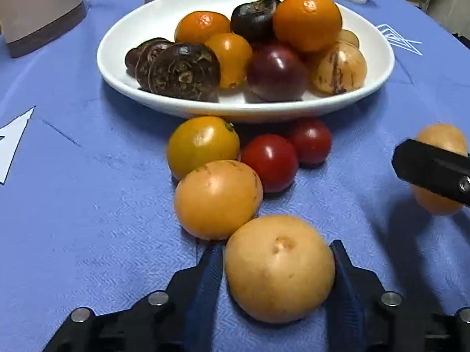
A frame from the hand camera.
If someone looks at a mirrored copy of this photo, which side, right or left, should they search for the white plate at pixel (x=157, y=18)?
right
Does hugging the right side of the frame give less or more clearance from the white plate at pixel (x=157, y=18) than hugging the left side?
more
